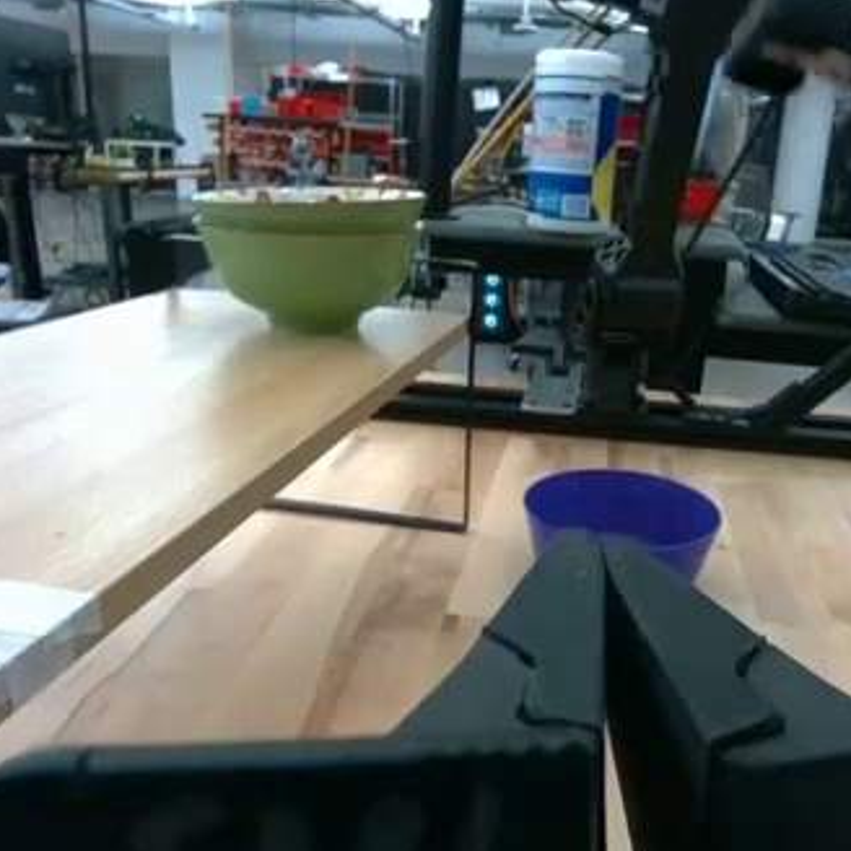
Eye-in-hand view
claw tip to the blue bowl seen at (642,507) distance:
437 millimetres.
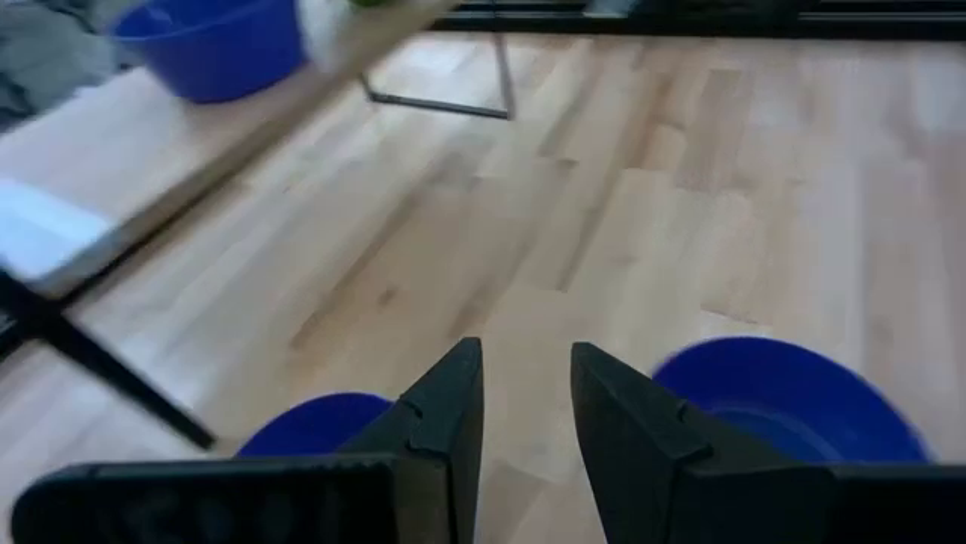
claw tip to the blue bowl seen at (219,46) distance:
276 millimetres.
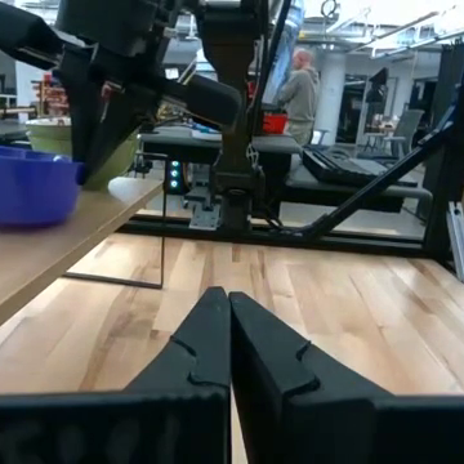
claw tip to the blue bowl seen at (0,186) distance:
205 millimetres.
